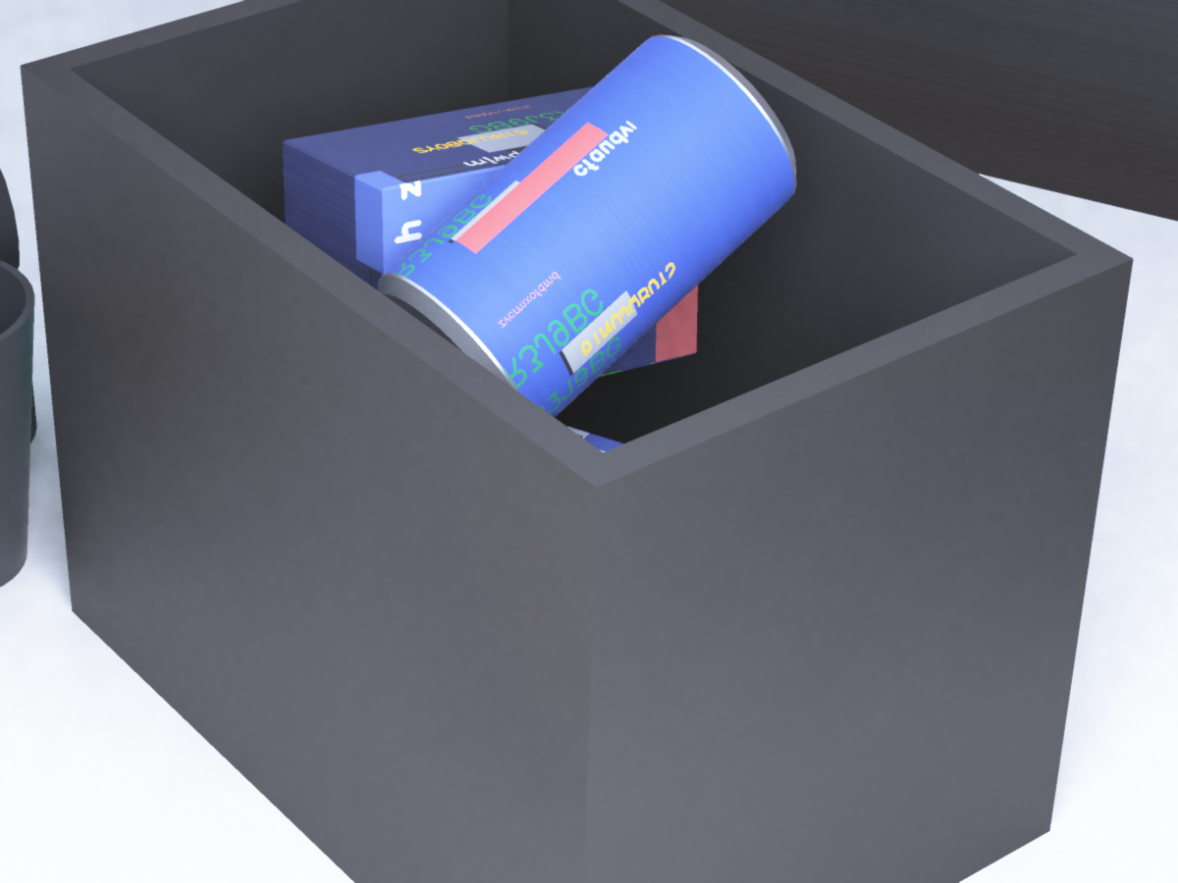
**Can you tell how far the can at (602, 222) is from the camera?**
0.842 m

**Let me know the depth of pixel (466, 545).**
0.799 m

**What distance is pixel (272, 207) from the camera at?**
1.009 m

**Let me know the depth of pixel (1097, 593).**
1.075 m

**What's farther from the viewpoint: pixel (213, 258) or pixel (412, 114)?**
Pixel (412, 114)

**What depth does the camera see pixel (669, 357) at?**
0.957 m

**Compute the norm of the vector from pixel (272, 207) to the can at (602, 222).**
0.203 m

